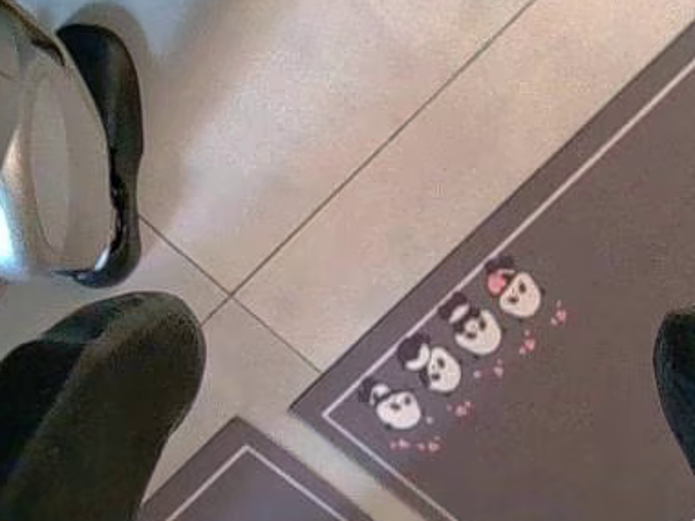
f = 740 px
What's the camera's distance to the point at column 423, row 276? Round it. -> 63 centimeters
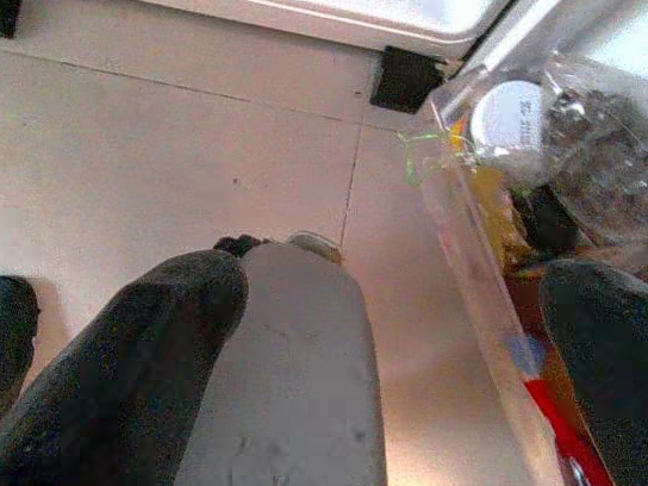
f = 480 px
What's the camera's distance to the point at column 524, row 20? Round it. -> 36 centimeters
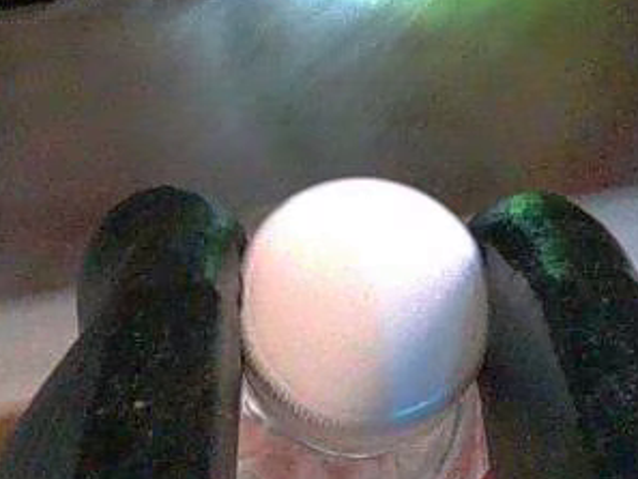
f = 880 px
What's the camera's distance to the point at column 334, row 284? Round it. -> 9 centimeters
